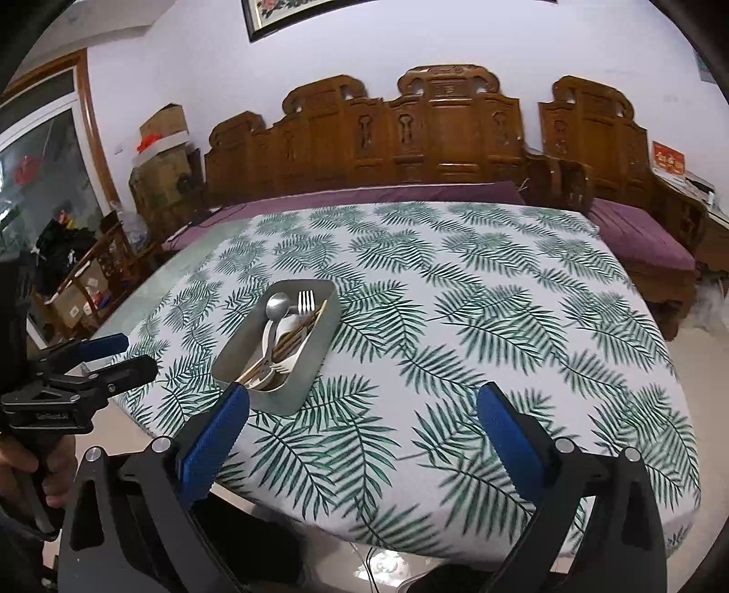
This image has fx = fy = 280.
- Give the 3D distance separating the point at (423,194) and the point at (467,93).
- roughly 61.4 cm
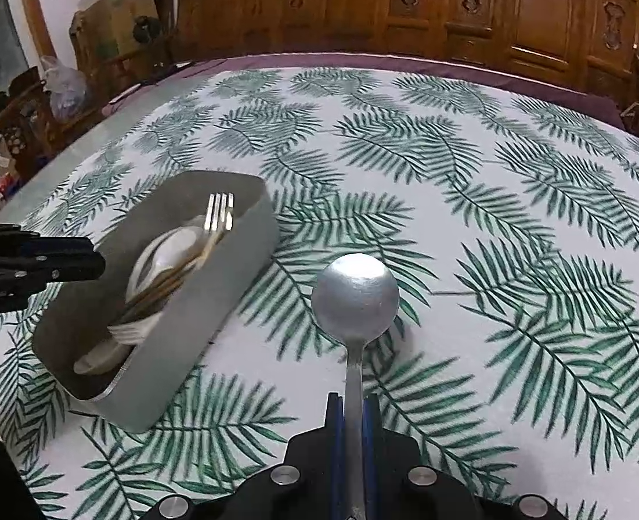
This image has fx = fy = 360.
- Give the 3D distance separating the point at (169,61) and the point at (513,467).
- roughly 219.5 cm
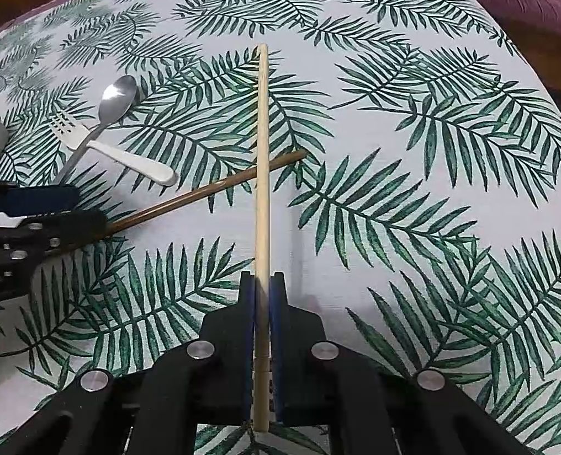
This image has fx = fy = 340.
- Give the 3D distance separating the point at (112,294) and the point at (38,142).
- roughly 20.6 cm
